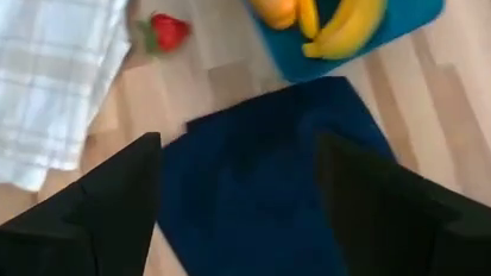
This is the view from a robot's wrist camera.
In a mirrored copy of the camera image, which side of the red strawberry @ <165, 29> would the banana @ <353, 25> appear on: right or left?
Left.

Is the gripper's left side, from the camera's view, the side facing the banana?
No.

